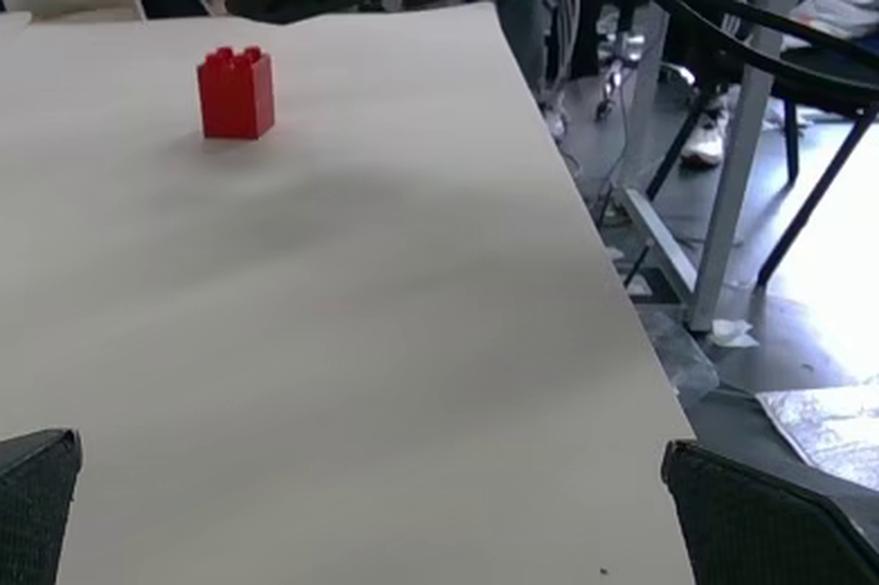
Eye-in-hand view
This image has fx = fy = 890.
The estimated width of the red cube is 4 centimeters.
The image puts the red cube at a depth of 46 centimeters.
